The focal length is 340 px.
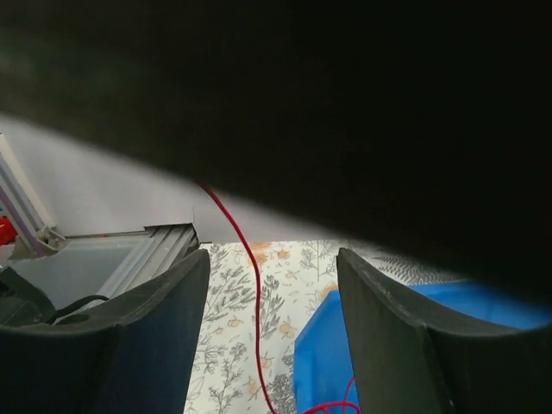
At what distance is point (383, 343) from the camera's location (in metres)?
0.083

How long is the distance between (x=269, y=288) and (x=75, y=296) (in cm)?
29.4

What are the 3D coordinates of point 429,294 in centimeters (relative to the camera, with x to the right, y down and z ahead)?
(11.1, 6.1, 24.5)

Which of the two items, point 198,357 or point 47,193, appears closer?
point 198,357

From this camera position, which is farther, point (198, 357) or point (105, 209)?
point (105, 209)

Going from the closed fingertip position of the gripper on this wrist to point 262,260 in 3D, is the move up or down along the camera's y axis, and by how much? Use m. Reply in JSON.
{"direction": "down", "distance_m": 0.053}

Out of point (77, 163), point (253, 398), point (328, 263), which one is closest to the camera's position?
point (253, 398)

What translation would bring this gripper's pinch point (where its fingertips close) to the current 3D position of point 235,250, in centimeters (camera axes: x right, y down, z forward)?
(-6.1, 4.2, 37.6)

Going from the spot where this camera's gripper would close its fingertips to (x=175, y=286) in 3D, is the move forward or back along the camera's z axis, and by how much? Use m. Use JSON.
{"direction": "back", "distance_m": 0.053}

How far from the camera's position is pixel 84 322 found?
6.7cm

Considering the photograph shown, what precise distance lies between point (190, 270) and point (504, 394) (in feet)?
0.294

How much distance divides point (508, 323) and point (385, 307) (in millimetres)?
231

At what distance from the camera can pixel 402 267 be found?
1.419 ft

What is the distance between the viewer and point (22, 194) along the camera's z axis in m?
0.581

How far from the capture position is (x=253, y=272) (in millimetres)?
471

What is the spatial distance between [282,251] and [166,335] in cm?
41.9

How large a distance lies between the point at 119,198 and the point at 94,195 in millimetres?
47

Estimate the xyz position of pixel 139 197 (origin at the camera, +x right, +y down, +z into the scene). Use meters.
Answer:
(-0.240, -0.023, 0.592)

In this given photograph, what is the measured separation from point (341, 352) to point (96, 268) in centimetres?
43.9

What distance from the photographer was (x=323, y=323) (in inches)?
10.49

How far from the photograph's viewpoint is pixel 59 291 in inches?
20.13

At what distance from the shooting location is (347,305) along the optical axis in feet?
0.405

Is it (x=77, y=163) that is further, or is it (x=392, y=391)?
(x=77, y=163)

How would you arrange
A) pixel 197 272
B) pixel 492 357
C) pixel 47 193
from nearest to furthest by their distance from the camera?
pixel 492 357, pixel 197 272, pixel 47 193

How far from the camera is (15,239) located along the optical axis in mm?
603

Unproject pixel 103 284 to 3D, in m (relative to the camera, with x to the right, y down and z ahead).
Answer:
(-0.260, 0.111, 0.508)

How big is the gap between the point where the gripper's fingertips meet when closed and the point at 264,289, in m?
0.303
